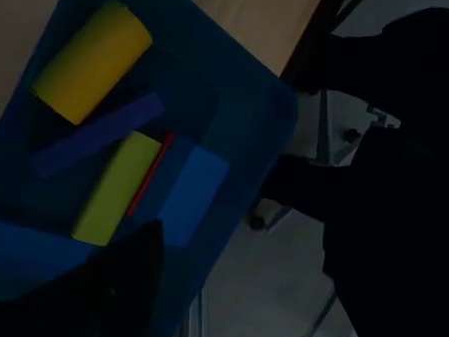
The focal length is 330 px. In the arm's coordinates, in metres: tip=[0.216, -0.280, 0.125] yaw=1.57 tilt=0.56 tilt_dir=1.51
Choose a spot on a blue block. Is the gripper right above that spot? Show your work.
Blue block: pixel (120, 121)
Spot straight below the gripper: (142, 153)
Error right in the image ≈ -0.012 m
Error up in the image ≈ 0.021 m
Image right, in the arm's axes = (cos(yaw), sin(yaw)) = (cos(1.57), sin(1.57)) = (0.001, 1.000)
Image up, in the arm's axes = (-sin(yaw), cos(yaw)) = (-1.000, 0.001)
Move = error right × image right + error up × image up = -0.012 × (0.001, 1.000) + 0.021 × (-1.000, 0.001) = (-0.021, -0.012) m
Target = tip + move = (0.216, -0.280) + (-0.021, -0.012) = (0.195, -0.292) m
Distance to move = √((-0.021)² + (-0.012)²) = 0.024 m
Lined up (within 0.02 m)? 0.024 ≥ 0.02, so no
